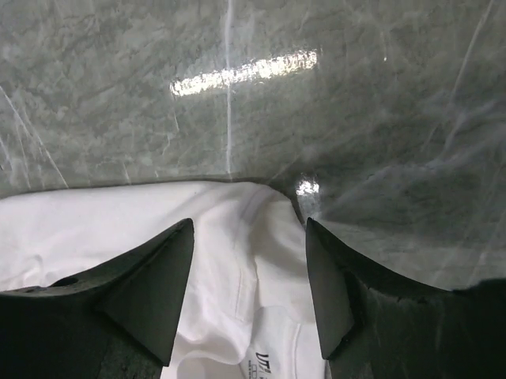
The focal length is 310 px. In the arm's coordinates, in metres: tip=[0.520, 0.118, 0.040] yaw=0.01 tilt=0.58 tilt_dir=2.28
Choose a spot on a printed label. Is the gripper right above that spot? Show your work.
Printed label: pixel (266, 362)
Spot straight below the gripper: (260, 213)
Offset right in the image ≈ 0.001 m
Offset up in the image ≈ -0.129 m
Image right, in the arm's axes = (cos(yaw), sin(yaw)) = (cos(0.01), sin(0.01)) = (1.000, 0.010)
Image up, in the arm's axes = (-sin(yaw), cos(yaw)) = (-0.010, 1.000)
Move = offset right · image right + offset up · image up = 0.001 · (1.000, 0.010) + (-0.129) · (-0.010, 1.000) = (0.002, -0.129) m
Goal = tip + move = (0.520, 0.118) + (0.002, -0.129) = (0.522, -0.011) m
Distance to move = √(0.002² + (-0.129)²) = 0.129 m
Lined up (within 0.02 m)? 0.129 ≥ 0.02, so no
